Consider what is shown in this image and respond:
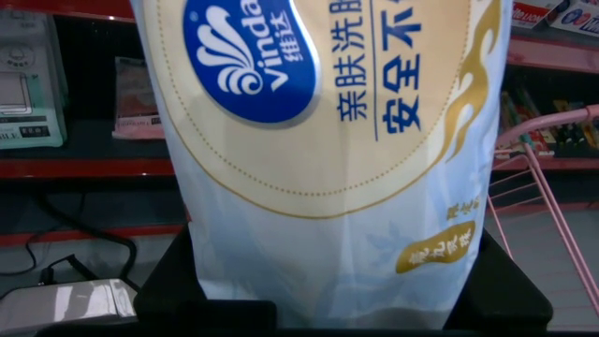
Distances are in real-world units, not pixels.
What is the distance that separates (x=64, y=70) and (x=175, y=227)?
1.789 feet

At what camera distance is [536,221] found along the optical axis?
1421mm

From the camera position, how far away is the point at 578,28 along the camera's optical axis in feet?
1.54

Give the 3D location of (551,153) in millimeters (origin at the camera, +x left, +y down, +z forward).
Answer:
(-801, -45, 950)

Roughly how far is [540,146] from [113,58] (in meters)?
1.22

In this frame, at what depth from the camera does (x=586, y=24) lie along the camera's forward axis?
0.46 metres

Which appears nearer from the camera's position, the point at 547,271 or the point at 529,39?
the point at 529,39

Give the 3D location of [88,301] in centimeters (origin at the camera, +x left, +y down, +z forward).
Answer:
(55.1, 35.8, 81.6)

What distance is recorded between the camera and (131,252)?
3.276 ft

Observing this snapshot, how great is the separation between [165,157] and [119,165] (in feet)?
0.31

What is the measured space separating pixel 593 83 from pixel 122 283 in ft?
5.58

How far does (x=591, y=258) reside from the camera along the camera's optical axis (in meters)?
1.41

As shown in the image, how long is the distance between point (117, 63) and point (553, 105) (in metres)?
1.36

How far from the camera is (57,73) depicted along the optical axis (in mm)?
630

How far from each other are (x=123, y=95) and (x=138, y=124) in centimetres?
8.1

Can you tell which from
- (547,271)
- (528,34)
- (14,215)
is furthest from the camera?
(547,271)

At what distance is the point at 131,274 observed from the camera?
1.00 metres

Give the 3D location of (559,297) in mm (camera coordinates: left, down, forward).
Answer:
(-1123, 553, 1295)

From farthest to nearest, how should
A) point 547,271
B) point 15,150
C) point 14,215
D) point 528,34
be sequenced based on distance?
point 547,271 → point 14,215 → point 15,150 → point 528,34

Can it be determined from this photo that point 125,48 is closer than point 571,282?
Yes

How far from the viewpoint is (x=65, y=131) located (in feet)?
2.07

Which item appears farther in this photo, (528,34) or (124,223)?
(124,223)

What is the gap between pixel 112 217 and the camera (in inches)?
38.20
